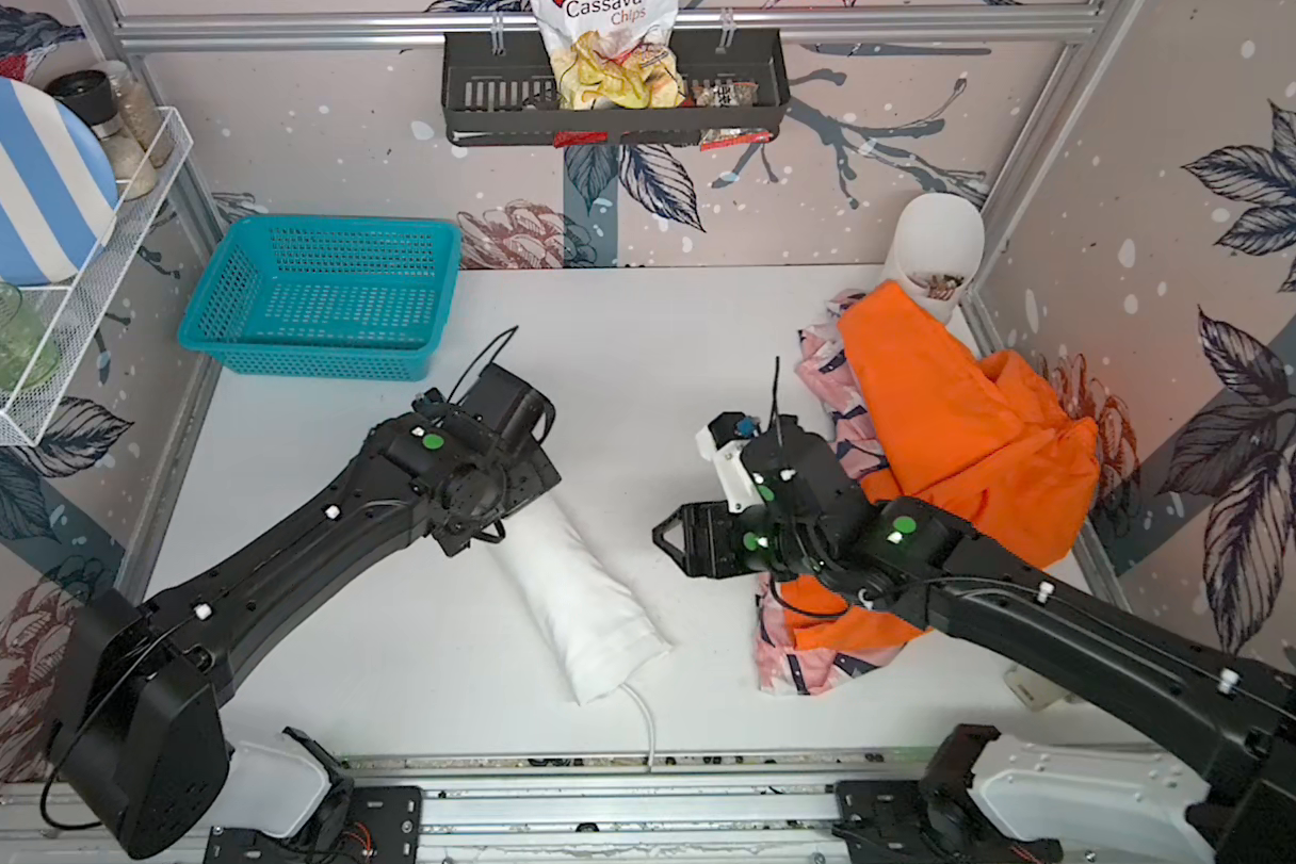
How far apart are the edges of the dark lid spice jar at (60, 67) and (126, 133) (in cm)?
9.4
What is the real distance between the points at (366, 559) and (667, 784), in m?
0.47
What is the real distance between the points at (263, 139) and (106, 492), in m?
0.52
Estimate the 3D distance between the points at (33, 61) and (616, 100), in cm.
64.3
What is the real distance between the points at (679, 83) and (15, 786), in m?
1.03
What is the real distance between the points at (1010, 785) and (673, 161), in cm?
84.7
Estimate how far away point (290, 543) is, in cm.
49.0
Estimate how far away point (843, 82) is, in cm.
105.8
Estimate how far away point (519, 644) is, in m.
0.87
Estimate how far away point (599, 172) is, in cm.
116.4
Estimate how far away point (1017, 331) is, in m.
1.17
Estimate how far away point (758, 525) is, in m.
0.67
